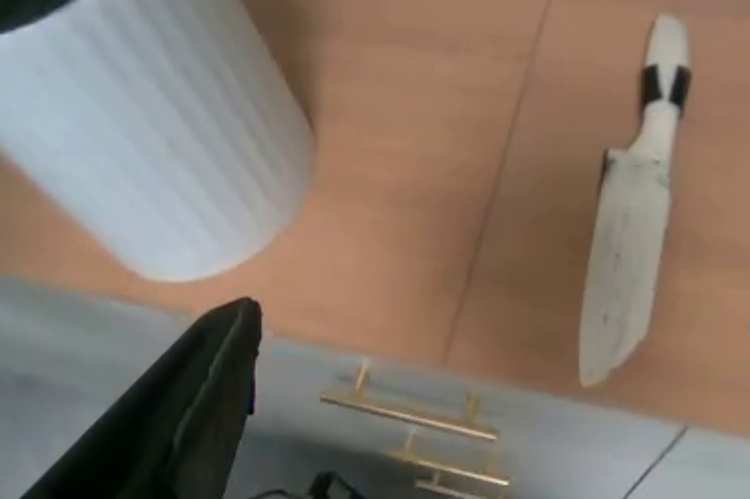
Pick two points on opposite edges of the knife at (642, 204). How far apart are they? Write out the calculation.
Real size ≈ 4.5 cm
Opposite edges: (599, 197), (671, 209)
Apparent size = √((671 - 599)² + (209 - 197)²) = 73 px
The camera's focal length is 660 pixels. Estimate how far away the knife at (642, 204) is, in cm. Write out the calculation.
Distance from the camera = focal length · real size / apparent size = 660 · 4.5 / 73 = 40.7 cm
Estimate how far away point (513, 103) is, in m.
0.47
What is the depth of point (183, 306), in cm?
43.5
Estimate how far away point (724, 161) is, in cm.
43.7
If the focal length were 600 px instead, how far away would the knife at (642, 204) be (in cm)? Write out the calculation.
Distance from the camera = focal length · real size / apparent size = 600 · 4.5 / 73 = 37.0 cm
